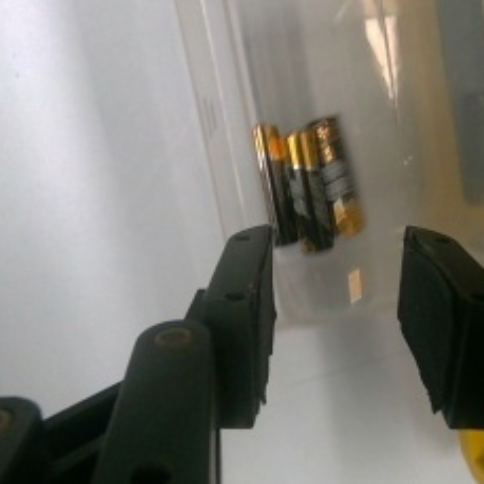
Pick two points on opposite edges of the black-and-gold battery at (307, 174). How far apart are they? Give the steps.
Real span ≈ 5.3 cm
Endpoints: (300, 131), (320, 250)
Span in the image = sqrt((320 - 300)^2 + (250 - 131)^2) = 121 px
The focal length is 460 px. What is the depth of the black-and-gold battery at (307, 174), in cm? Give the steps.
Distance = focal length * real span / span in the image = 460 * 5.3 / 121 = 20.1 cm
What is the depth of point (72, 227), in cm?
20.7
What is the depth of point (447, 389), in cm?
8.3
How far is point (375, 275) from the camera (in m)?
0.24
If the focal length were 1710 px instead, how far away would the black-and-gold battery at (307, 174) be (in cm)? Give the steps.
Distance = focal length * real span / span in the image = 1710 * 5.3 / 121 = 74.9 cm
